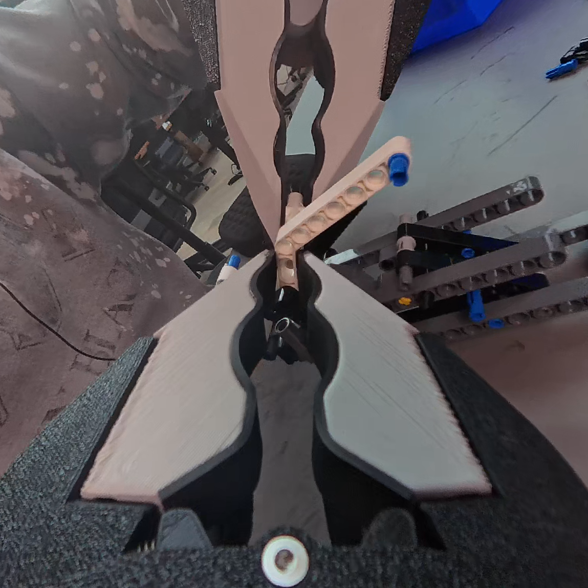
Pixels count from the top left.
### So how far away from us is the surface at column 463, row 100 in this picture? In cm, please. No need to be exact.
30 centimeters

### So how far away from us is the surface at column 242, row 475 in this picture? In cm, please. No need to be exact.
7 centimeters

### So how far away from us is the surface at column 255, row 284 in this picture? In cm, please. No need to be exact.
11 centimeters

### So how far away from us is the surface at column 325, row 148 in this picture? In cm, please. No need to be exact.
16 centimeters

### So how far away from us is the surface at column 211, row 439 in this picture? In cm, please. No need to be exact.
7 centimeters

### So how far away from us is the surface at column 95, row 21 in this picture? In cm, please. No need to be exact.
34 centimeters

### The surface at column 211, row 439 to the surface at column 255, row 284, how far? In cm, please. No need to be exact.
5 centimeters

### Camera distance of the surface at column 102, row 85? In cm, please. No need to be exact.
36 centimeters

